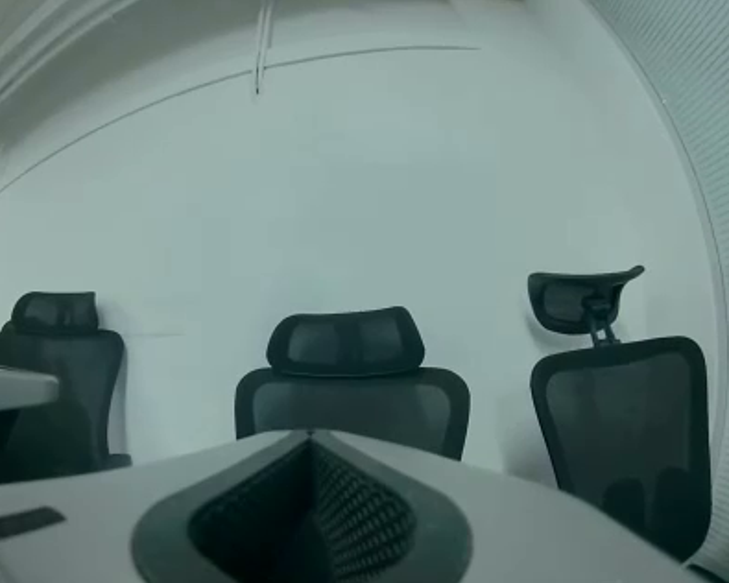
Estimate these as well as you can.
Comparing the surface at (497, 384) with the surface at (281, 63), the object at greater depth is the surface at (281, 63).
The camera's distance to the surface at (227, 414) comes out to 719mm.
The camera sees the surface at (353, 135) at a depth of 852mm.
The z-distance from the camera to the surface at (442, 286) is 773mm.
